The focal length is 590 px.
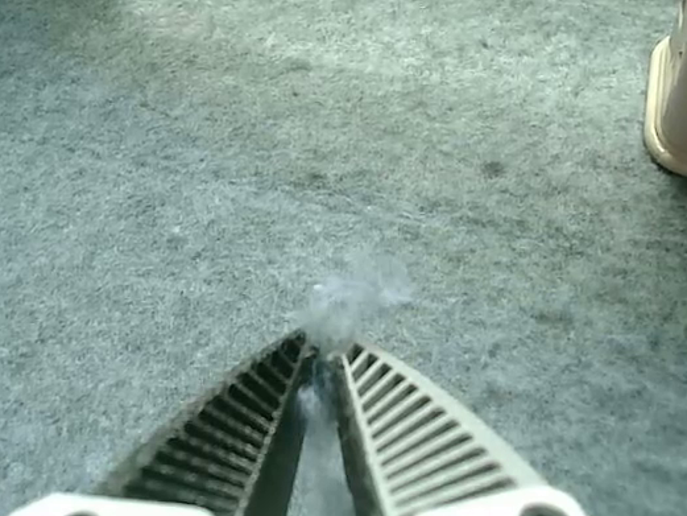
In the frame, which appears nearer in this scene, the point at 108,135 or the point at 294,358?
the point at 294,358

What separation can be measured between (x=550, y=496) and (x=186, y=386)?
5.74 inches

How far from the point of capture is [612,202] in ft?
0.68

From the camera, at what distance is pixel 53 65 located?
305mm

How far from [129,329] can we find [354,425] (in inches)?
5.26

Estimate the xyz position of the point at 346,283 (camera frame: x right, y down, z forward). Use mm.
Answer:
(1, 9, 207)

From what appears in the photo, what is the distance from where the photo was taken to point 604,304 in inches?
7.40

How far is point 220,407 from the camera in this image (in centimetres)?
10.4

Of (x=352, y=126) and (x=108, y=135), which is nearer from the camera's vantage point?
(x=352, y=126)

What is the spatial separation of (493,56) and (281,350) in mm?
181

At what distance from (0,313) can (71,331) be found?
0.03m

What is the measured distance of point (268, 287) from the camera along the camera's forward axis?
0.701 feet

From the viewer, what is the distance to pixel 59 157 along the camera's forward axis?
268 millimetres

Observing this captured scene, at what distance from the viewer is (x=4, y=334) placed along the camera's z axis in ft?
0.73

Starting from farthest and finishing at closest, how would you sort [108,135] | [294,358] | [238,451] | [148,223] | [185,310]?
[108,135] → [148,223] → [185,310] → [294,358] → [238,451]

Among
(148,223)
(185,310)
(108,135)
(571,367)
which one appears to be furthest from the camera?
(108,135)

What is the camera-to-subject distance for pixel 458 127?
235 millimetres

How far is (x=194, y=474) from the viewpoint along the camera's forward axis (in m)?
0.09

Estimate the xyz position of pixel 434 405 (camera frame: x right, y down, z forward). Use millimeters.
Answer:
(15, 25, 102)

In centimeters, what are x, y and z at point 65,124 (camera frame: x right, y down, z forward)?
(-13.1, -6.3, 27.9)

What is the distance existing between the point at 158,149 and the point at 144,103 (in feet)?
0.11

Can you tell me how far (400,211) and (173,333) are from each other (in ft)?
0.30

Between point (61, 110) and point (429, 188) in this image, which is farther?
point (61, 110)
